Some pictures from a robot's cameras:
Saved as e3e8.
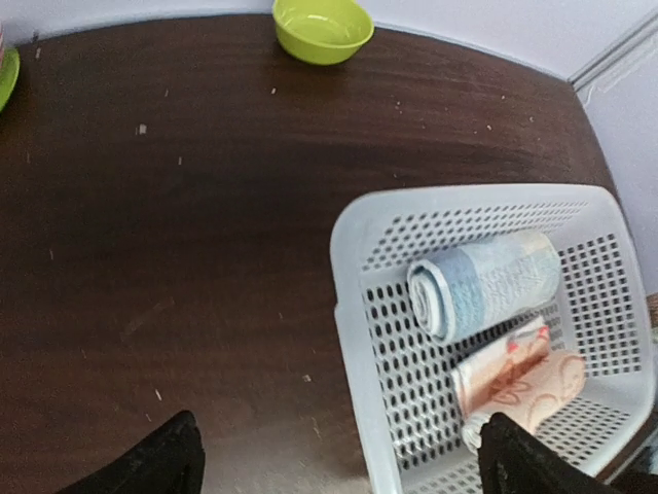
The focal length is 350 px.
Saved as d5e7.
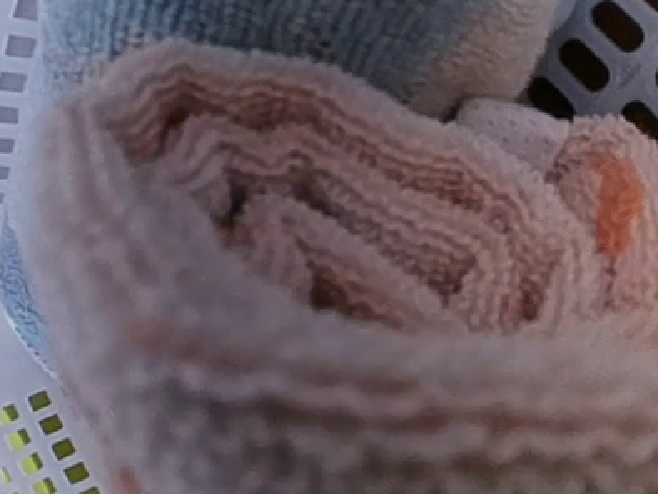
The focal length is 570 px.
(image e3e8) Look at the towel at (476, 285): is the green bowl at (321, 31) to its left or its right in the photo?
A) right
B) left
B
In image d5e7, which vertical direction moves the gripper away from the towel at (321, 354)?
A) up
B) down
B
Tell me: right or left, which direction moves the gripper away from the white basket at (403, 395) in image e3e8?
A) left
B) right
A
